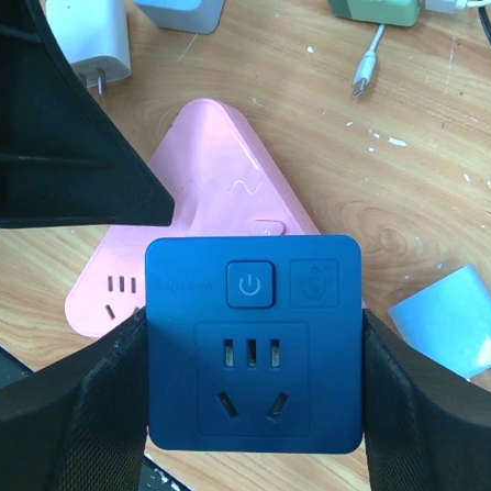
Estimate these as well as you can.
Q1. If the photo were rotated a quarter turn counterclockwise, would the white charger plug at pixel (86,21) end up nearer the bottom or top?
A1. bottom

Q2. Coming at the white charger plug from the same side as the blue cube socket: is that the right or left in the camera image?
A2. right

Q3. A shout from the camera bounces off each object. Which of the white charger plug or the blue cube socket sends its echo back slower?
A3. the white charger plug

